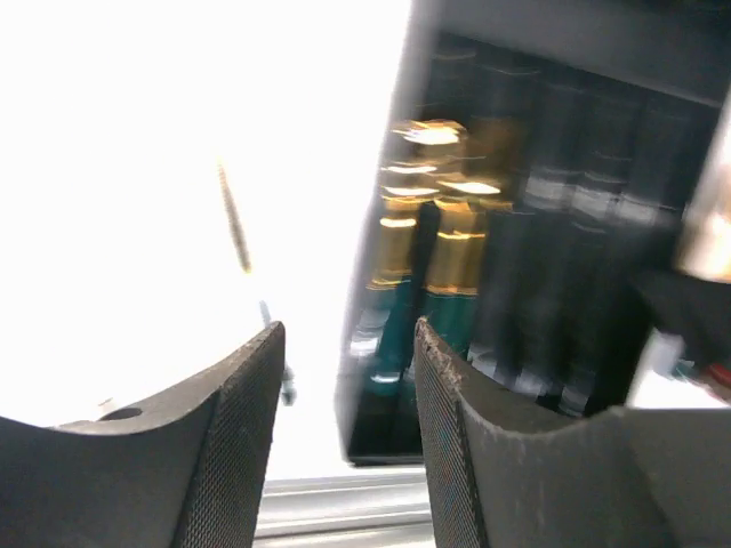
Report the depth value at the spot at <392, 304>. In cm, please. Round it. 29 cm
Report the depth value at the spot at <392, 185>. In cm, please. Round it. 27 cm
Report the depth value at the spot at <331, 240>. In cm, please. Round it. 28 cm
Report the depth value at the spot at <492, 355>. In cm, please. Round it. 33 cm
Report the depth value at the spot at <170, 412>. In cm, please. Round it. 8 cm
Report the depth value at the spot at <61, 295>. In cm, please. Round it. 25 cm
